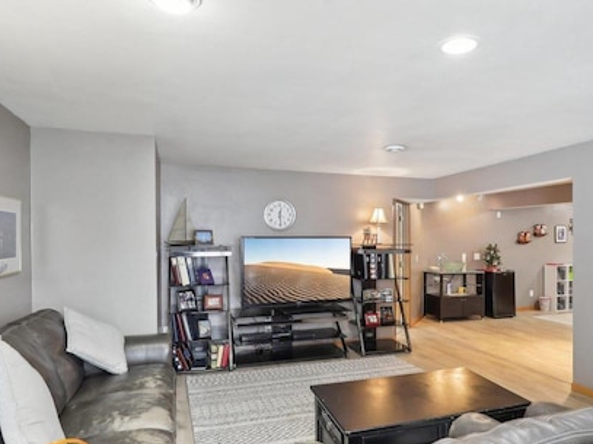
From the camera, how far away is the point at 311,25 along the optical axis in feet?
5.80

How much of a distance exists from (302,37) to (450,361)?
412 centimetres

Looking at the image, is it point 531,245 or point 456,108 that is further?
point 531,245

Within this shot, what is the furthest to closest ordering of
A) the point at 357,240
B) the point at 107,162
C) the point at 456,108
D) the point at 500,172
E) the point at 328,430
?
the point at 357,240
the point at 500,172
the point at 107,162
the point at 456,108
the point at 328,430

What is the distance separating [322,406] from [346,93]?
191 cm

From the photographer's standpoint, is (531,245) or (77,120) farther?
(531,245)

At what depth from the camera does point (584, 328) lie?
11.9 feet

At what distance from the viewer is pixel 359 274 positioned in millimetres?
5455

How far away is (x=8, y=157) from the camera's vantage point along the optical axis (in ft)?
9.93

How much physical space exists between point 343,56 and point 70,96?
179 cm

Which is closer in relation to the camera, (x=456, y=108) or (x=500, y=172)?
(x=456, y=108)

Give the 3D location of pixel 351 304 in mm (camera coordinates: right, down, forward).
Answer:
(750, 1114, 5416)

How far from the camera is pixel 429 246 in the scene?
7060 millimetres

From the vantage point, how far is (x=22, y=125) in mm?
3326

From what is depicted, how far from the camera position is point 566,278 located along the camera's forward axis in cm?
790

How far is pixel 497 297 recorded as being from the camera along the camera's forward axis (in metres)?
7.08

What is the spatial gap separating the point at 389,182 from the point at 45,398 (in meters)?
5.11

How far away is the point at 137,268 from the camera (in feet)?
11.8

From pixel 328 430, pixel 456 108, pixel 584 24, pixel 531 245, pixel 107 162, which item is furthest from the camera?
pixel 531 245

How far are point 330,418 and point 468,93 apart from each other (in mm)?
2119

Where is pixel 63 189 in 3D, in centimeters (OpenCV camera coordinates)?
(-190, -25, 351)

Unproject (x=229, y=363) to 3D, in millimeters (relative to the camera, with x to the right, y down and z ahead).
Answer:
(-715, 1539, 4448)

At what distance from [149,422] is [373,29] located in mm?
2189
